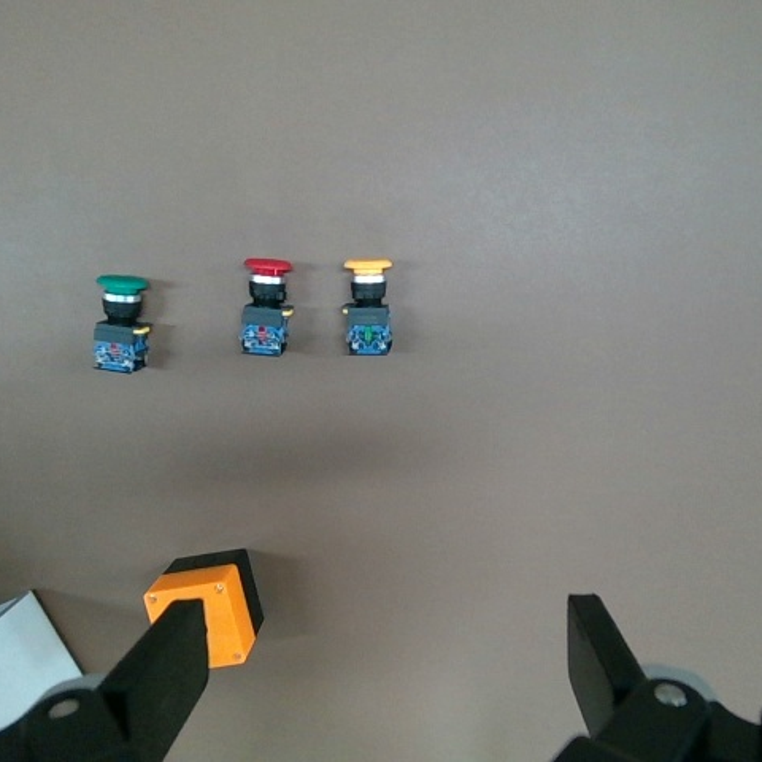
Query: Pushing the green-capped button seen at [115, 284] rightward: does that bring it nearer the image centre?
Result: yes
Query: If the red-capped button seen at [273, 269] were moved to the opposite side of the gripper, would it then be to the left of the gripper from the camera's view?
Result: no
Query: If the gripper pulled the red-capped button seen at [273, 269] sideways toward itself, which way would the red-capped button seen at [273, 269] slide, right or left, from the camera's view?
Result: right
